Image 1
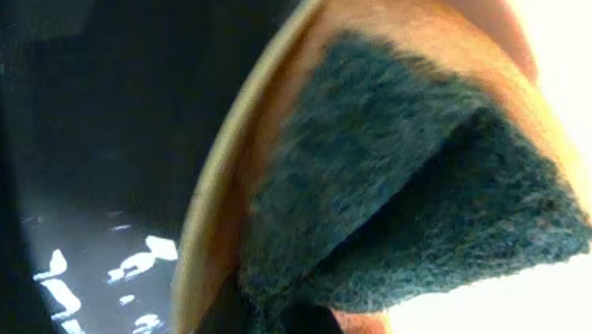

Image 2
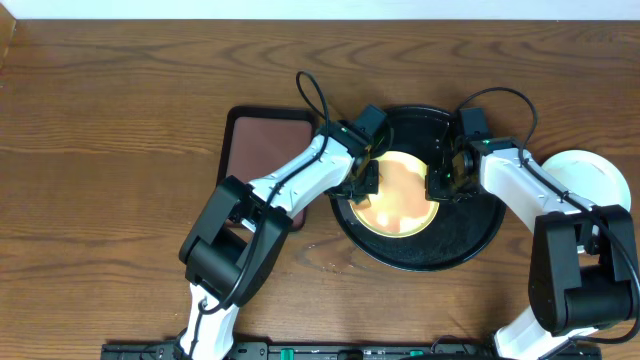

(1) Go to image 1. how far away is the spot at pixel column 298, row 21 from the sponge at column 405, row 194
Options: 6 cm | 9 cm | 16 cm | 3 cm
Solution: 3 cm
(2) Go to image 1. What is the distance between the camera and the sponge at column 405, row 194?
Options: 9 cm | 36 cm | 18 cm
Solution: 9 cm
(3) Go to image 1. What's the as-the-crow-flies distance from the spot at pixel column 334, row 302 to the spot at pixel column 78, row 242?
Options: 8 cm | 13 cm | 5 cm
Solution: 5 cm
